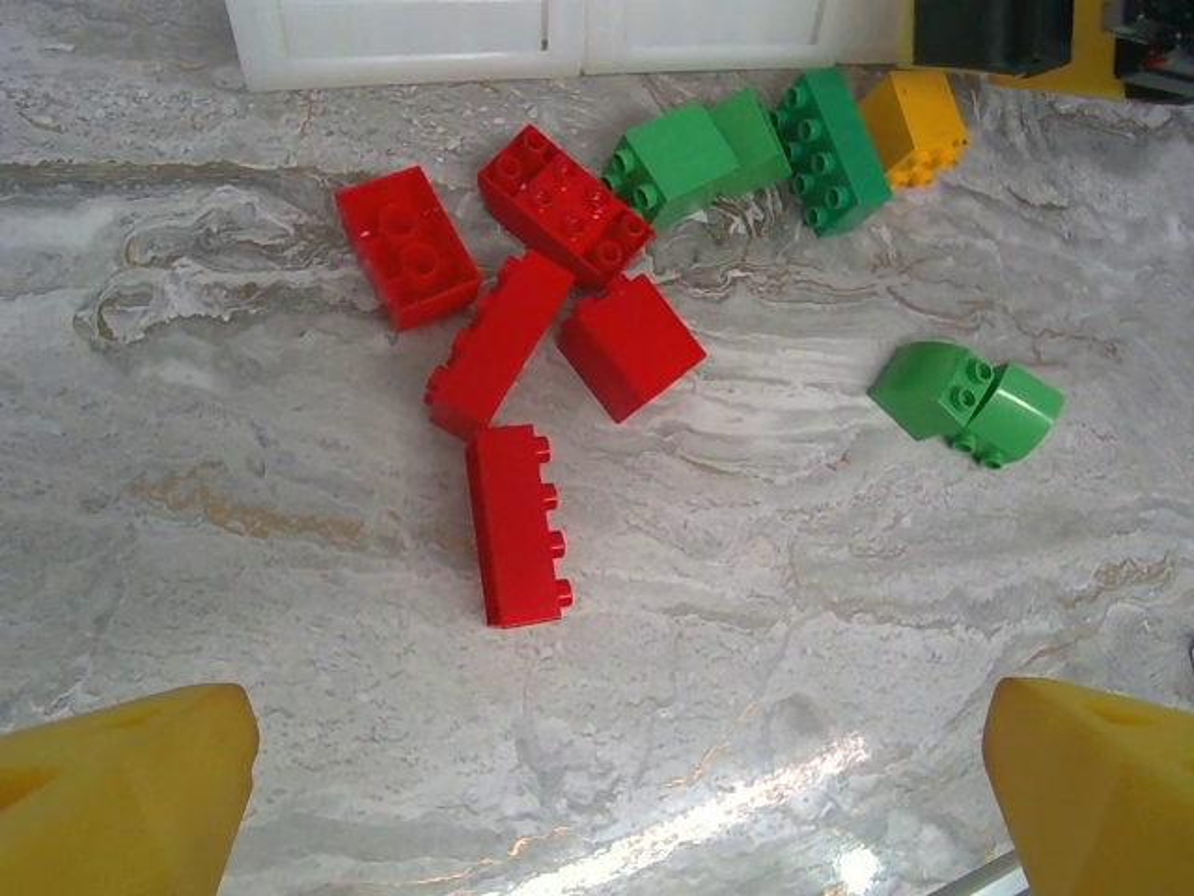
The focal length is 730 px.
> Looking at the picture, what's the actual width of the red block at <416, 262>?
3.5 cm, roughly.
> Length of the red block at <416, 262>?
5.1 cm.
> Quick one: depth of the orange lego at <909, 112>?
32.1 cm, roughly.
> Depth check: which is nearer the camera, the red block at <416, 262> or the green brick at <840, 182>?
The red block is nearer.
